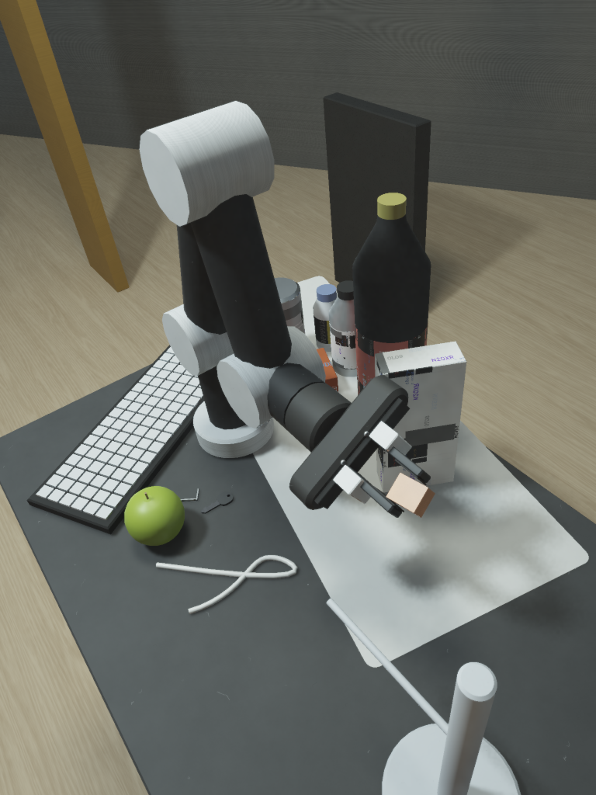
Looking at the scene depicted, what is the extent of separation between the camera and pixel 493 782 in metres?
0.51

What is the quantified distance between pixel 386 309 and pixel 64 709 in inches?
45.79

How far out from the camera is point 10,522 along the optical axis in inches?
67.75

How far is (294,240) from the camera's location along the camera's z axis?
2762 millimetres

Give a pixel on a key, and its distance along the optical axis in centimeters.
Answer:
(220,501), 76.6 centimeters

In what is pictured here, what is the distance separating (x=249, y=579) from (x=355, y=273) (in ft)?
1.18

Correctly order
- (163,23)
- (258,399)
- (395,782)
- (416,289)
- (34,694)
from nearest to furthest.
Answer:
(395,782)
(258,399)
(416,289)
(34,694)
(163,23)

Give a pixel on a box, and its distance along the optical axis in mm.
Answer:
(428, 411), 671 mm

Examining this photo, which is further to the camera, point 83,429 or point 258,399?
point 83,429

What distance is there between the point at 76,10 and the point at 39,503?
3.55 metres

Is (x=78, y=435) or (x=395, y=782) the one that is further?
(x=78, y=435)

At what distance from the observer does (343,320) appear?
0.86 metres

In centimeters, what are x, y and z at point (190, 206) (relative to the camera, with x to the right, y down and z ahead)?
(-9.0, -15.9, 51.8)

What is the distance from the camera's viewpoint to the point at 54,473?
2.671 ft

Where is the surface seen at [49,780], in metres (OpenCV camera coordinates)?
(-0.493, 0.759, 1.226)

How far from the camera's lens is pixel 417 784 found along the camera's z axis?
51.2 cm

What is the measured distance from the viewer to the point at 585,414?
1.81 m

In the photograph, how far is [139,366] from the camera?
2192 mm

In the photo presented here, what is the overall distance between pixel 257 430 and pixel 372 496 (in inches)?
11.58
